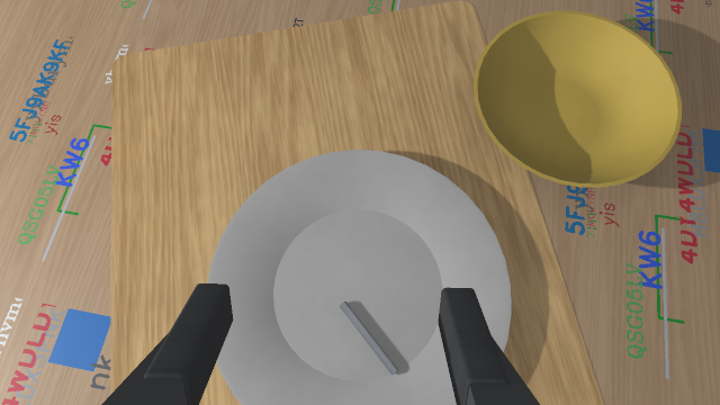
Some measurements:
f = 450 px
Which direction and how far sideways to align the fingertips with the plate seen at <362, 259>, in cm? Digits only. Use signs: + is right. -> +0.7
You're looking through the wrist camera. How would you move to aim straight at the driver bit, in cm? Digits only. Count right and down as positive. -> +1.2, +14.6
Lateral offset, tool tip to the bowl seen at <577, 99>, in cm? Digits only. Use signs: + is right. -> +19.0
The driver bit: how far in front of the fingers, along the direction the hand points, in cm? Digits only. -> 15.5
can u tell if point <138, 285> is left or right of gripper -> left
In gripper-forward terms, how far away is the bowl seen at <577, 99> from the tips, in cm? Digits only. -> 29.2
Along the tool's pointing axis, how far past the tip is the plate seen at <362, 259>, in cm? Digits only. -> 19.9
